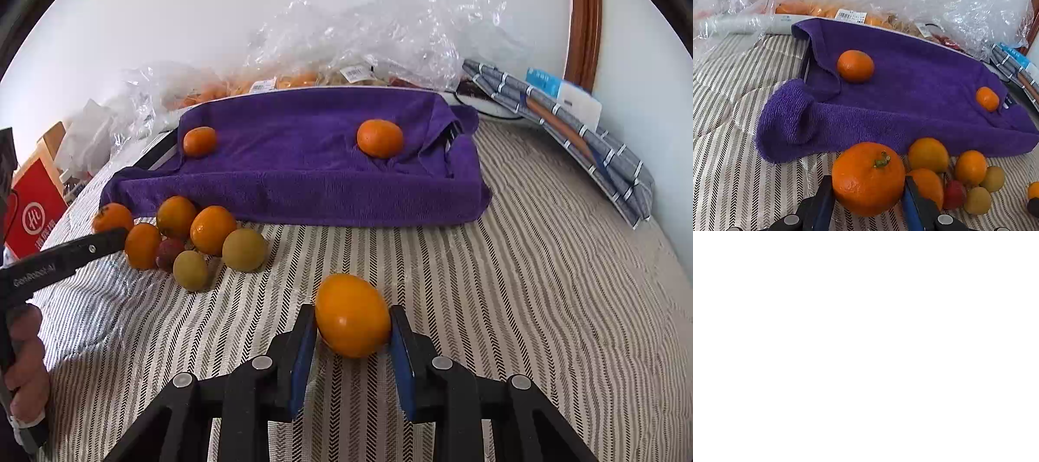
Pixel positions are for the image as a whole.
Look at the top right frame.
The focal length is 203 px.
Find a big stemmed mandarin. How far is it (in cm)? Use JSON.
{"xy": [868, 178], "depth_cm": 9.9}
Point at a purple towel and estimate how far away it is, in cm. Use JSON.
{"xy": [904, 99], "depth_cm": 22.8}
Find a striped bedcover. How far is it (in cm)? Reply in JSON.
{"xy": [706, 164], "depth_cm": 11.5}
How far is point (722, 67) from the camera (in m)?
0.193
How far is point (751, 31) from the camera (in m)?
0.253
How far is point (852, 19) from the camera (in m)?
0.341
